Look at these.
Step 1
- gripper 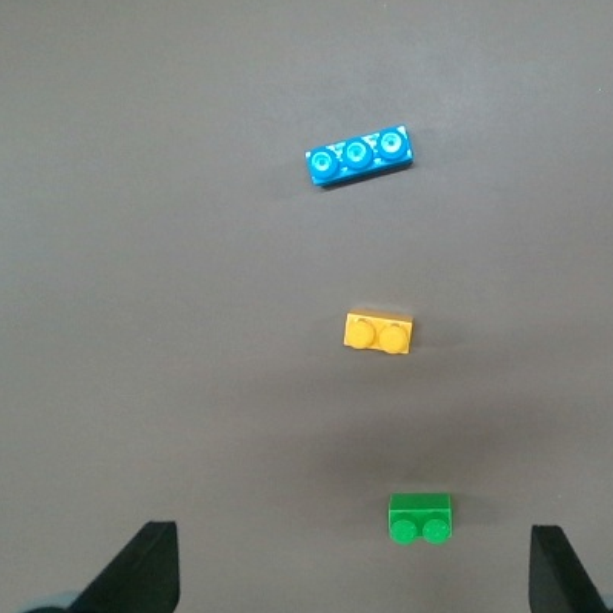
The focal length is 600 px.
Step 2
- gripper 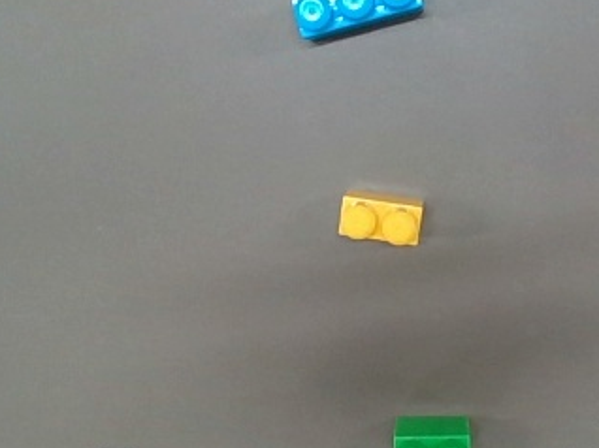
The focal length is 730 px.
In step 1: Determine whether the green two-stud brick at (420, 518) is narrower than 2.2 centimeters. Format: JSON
{"estimate": false}

